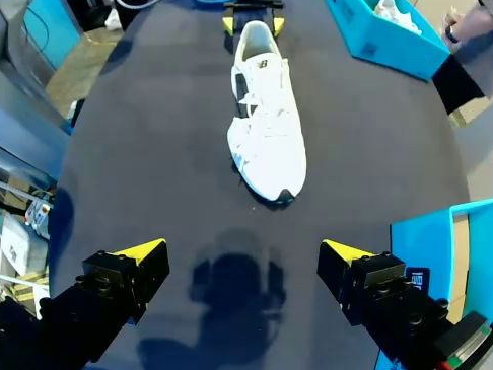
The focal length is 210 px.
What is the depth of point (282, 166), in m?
0.273
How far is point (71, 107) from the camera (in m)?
0.891
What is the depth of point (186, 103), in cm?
37.8
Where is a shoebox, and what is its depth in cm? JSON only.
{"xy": [375, 39], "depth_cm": 37.4}
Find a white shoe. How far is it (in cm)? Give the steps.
Pixel: (265, 135)
Edge pixels: (233, 118), (295, 106)
Size in pixels = √((295 - 233)² + (118 - 106)²) = 63 px
True size ≈ 9.1 cm
Depth = focal length · true size / size in pixels = 210 · 9.1 / 63 = 30.3 cm
